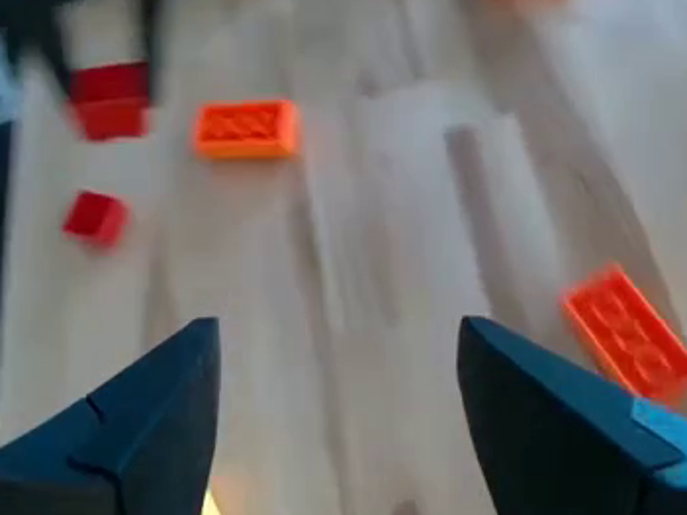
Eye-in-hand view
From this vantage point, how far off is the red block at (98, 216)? 0.420 m.
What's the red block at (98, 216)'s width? 0.036 m.
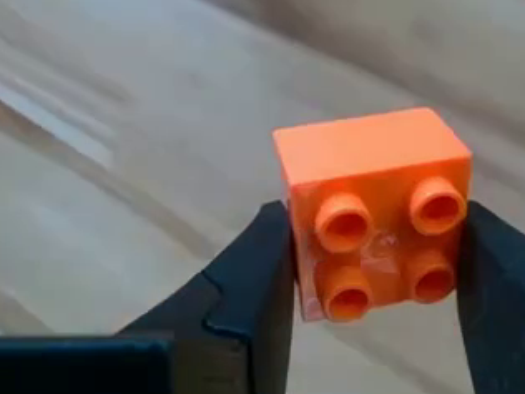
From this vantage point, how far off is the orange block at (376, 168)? 0.090 m.
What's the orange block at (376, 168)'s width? 0.029 m.
